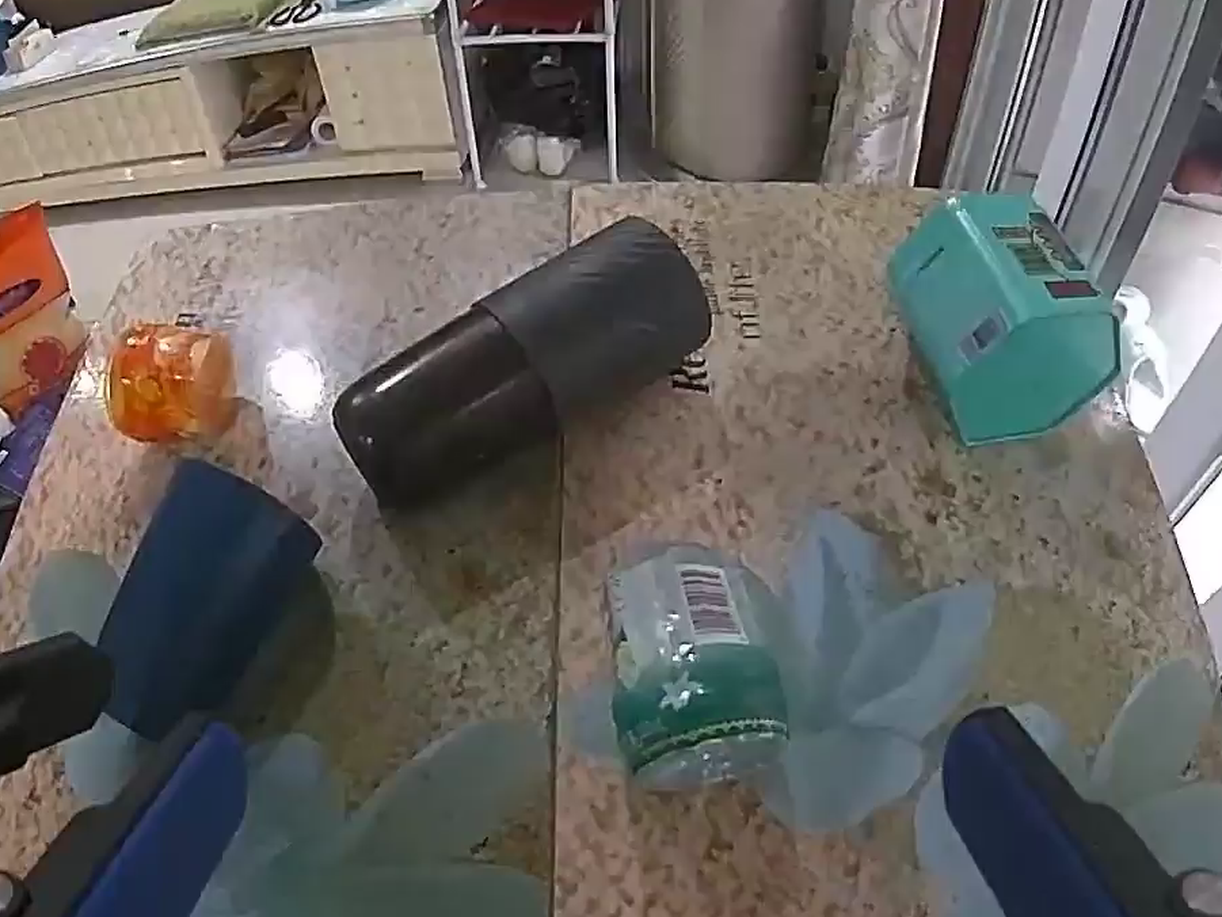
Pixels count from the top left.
Suppose the picture is mirrored top-to-bottom. Is the orange jar then to the right or left of the large black cylinder near (x=602, y=319)?
left
Project the centers of the orange jar and the large black cylinder near (x=602, y=319) onto the image's horizontal axis. Which end of the resulting interval, left or right, comes from the orange jar?
left
